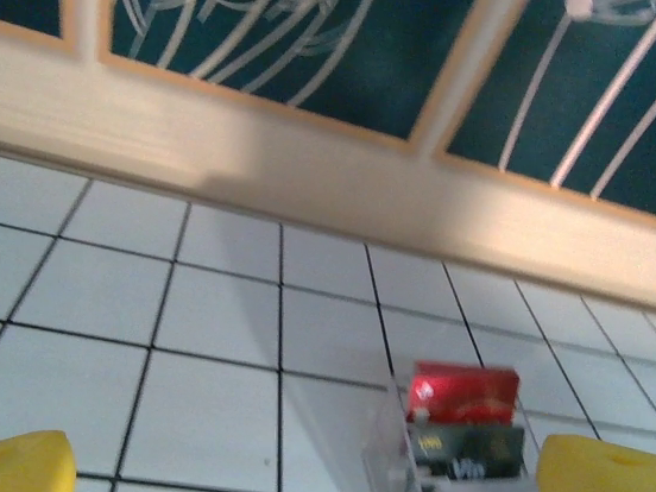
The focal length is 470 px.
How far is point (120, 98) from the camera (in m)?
0.460
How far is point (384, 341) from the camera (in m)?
0.430
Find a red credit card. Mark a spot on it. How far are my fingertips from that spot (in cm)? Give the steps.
Where the fingertips would meet: at (305, 456), depth ≈ 9.4 cm
Red credit card: at (458, 395), depth ≈ 31.2 cm
Ahead = object depth − fingertip depth = 31.2 − 9.4 = 21.8 cm
Right of the fingertips ≈ 10.5 cm
Down from the fingertips ≈ 3.9 cm
Total distance = √(ahead² + right² + down²) = √(21.8² + 10.5² + 3.9²) = 24.5 cm
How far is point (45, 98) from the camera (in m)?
0.456
